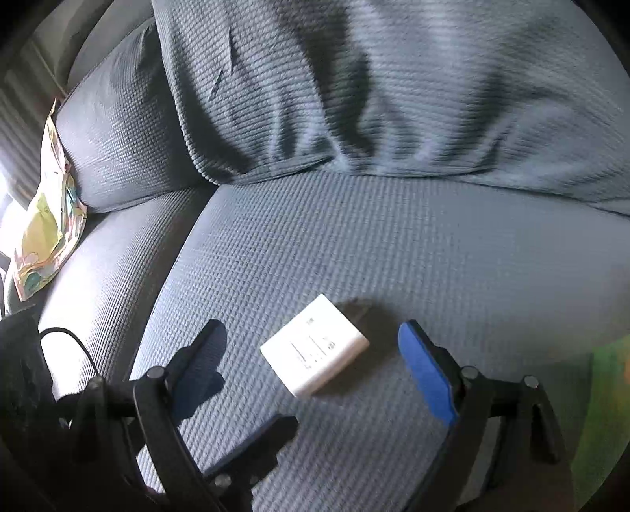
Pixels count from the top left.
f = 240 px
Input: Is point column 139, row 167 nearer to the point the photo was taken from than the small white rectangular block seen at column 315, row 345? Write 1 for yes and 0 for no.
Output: 0
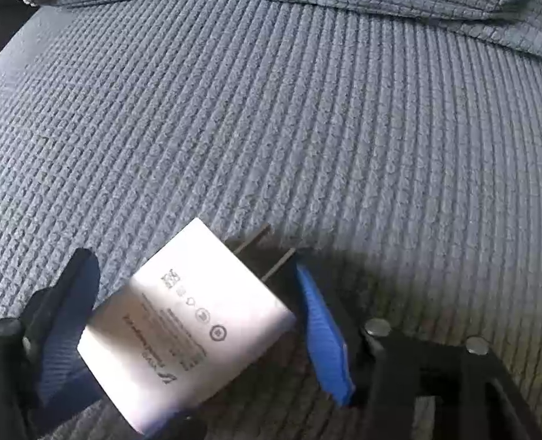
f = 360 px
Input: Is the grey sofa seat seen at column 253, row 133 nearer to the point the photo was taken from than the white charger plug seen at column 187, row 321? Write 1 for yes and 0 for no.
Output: 0
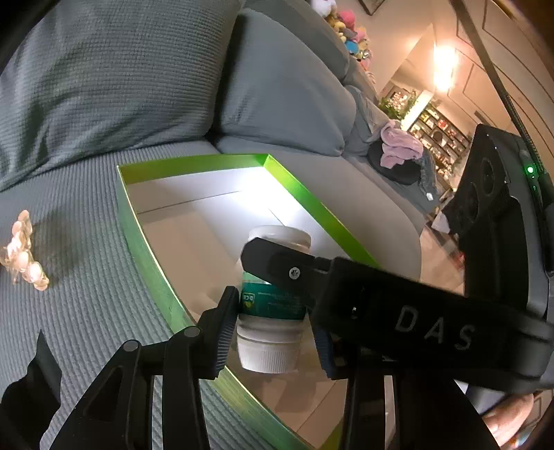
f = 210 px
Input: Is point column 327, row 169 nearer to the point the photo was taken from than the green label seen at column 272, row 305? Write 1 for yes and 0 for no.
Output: 0
